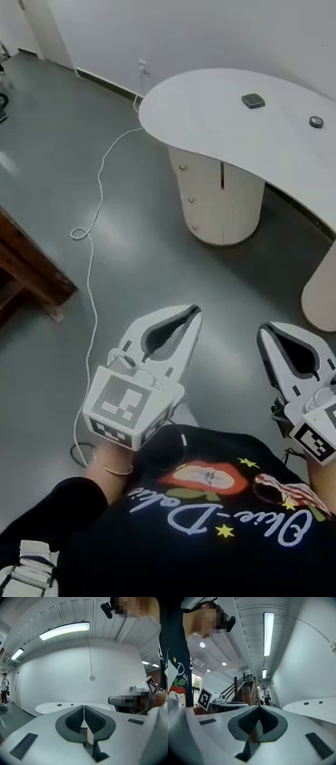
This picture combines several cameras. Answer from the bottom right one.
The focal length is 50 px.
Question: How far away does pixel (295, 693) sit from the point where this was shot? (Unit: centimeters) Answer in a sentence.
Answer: The distance between the lens and pixel (295, 693) is 107.9 centimeters.

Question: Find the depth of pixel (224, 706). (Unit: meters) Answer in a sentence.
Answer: Pixel (224, 706) is at a depth of 0.159 meters.

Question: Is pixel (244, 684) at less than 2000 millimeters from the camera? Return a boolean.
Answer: False

